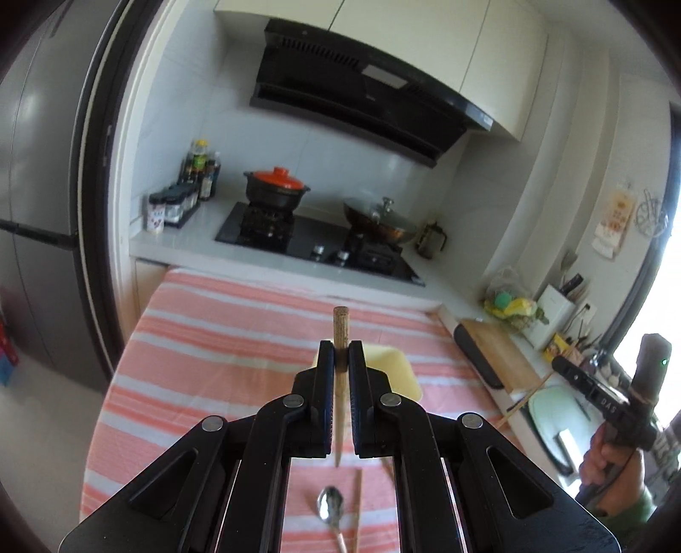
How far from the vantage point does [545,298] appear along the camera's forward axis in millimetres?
839

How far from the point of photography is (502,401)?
0.546 m

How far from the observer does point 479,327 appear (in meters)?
0.775

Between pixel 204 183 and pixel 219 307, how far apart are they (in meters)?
0.650

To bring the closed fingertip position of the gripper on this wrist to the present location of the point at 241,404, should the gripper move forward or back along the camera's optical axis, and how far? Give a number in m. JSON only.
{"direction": "forward", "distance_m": 0.252}

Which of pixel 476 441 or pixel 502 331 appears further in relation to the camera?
pixel 502 331

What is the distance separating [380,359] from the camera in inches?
18.26

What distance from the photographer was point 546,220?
0.855 metres

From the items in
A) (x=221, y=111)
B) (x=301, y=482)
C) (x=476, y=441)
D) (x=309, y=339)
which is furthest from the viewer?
(x=221, y=111)

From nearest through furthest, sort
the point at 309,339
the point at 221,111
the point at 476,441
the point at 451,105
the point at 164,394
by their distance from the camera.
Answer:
the point at 476,441
the point at 164,394
the point at 309,339
the point at 451,105
the point at 221,111

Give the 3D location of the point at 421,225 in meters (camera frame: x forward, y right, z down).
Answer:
(1.369, 0.456, -0.306)

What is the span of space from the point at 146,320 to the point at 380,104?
105.6 centimetres

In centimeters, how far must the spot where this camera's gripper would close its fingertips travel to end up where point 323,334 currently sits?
50.1

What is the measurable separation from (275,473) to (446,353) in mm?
775

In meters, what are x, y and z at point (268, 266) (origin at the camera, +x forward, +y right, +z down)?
(0.694, -0.189, -0.040)

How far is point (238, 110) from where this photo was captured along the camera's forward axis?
900 mm

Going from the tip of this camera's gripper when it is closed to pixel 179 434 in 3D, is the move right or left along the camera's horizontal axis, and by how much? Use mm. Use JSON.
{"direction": "left", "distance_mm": 237}

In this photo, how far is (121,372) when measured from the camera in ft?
1.044

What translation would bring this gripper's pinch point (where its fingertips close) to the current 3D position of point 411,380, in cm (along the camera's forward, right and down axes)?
(28.2, 12.4, 13.3)

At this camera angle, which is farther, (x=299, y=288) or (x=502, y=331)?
(x=502, y=331)

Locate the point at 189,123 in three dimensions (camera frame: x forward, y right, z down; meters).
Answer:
(0.732, -0.556, -0.590)

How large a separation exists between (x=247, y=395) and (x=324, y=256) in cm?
55.4

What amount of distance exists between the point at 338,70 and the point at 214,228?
2.365 feet

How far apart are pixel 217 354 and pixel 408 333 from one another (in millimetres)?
530

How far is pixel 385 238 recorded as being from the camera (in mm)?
936

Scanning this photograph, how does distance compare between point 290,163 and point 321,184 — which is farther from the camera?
point 321,184

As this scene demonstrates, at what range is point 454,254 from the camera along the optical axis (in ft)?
3.851
